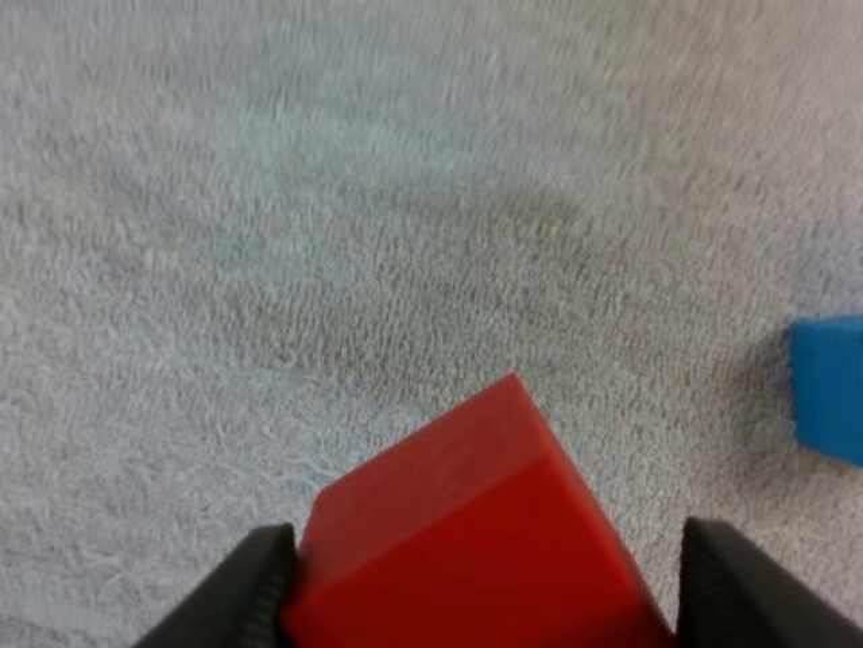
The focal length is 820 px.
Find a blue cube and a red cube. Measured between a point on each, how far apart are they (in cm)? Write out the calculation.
Blue cube: pixel (825, 344), depth ≈ 23.4 cm
Red cube: pixel (468, 536), depth ≈ 9.8 cm
Gap in the image plane ≈ 10.8 cm
Depth gap = 23.4 - 9.8 = 13.6 cm
Distance = √(gap in the image plane² + depth gap²) = √(10.8² + 13.6²) = 17.4 cm
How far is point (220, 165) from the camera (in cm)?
22.9
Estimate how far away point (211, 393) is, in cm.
23.8
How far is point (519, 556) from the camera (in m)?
0.098
